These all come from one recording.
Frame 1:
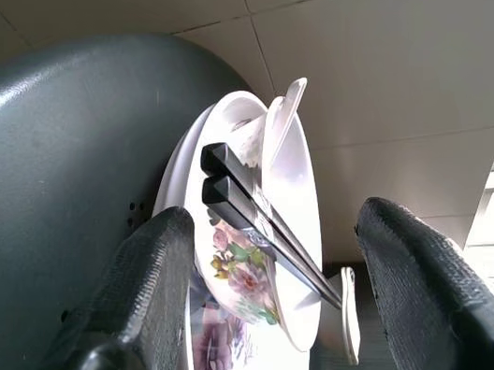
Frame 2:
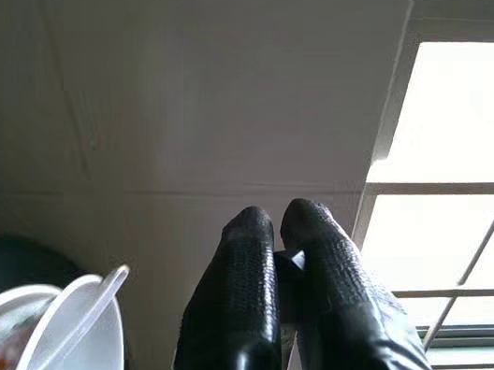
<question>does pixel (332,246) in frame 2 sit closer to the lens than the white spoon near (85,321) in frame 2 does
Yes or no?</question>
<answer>Yes.</answer>
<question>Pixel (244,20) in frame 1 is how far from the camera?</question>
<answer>The camera sees pixel (244,20) in frame 1 at a depth of 35.5 cm.</answer>
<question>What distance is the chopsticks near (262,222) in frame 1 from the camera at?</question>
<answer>The camera depth at the chopsticks near (262,222) in frame 1 is 15.2 cm.</answer>
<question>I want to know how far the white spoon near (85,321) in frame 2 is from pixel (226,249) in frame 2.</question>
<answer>A string stretched from the white spoon near (85,321) in frame 2 to pixel (226,249) in frame 2 would measure 17.5 cm.</answer>
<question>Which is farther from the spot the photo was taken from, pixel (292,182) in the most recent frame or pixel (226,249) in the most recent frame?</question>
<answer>Of pixel (292,182) in the most recent frame and pixel (226,249) in the most recent frame, the camera is farther from pixel (292,182) in the most recent frame.</answer>
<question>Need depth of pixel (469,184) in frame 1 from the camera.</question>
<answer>The z-distance from the camera to pixel (469,184) in frame 1 is 54.9 cm.</answer>
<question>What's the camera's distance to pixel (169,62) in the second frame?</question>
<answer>The distance from the camera to pixel (169,62) in the second frame is 25.9 cm.</answer>
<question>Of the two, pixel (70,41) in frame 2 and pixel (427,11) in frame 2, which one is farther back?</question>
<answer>When pixel (70,41) in frame 2 and pixel (427,11) in frame 2 are compared by camera distance, the farther is pixel (427,11) in frame 2.</answer>
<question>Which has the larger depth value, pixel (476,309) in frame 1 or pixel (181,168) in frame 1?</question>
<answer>As for pixel (476,309) in frame 1 and pixel (181,168) in frame 1, the farther away is pixel (181,168) in frame 1.</answer>
